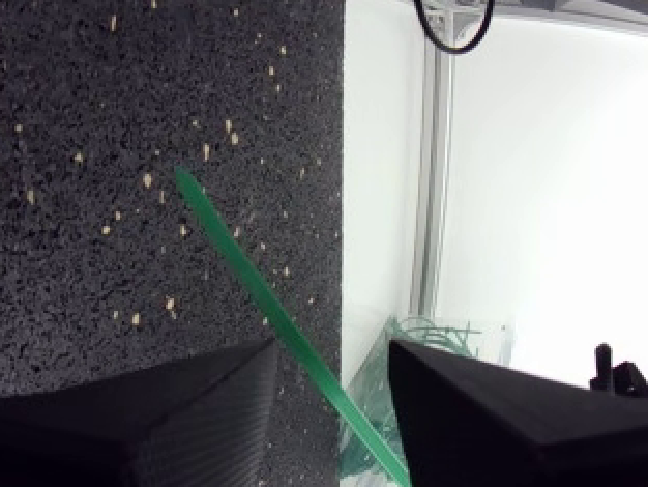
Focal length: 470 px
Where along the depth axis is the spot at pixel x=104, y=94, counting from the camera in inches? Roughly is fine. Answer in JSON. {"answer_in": 6}
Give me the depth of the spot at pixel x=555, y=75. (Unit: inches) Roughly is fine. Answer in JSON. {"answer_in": 24}
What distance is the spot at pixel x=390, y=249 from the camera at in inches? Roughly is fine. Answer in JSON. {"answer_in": 24}
